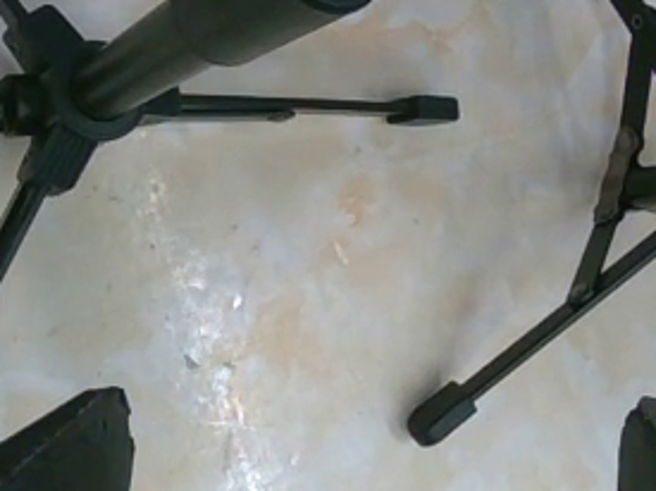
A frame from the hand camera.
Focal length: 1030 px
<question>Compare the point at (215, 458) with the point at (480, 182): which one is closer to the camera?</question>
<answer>the point at (215, 458)</answer>
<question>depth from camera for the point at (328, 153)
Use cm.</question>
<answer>approximately 31.6 cm</answer>
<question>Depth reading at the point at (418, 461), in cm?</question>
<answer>approximately 32.7 cm</answer>
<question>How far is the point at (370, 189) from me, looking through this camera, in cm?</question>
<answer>approximately 32.2 cm</answer>
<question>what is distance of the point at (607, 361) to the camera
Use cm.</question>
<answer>approximately 36.7 cm</answer>
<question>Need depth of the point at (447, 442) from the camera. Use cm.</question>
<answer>approximately 33.3 cm</answer>
